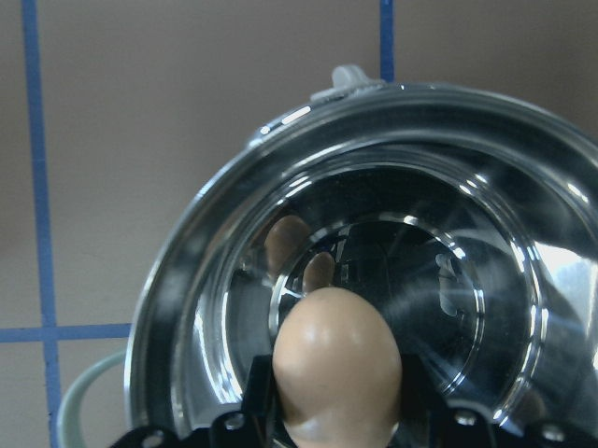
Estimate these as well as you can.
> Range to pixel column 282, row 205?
approx. 216 millimeters
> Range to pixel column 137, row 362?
approx. 171 millimeters
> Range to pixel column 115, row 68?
approx. 312 millimeters
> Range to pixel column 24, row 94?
approx. 310 millimeters
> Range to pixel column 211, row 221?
approx. 180 millimeters
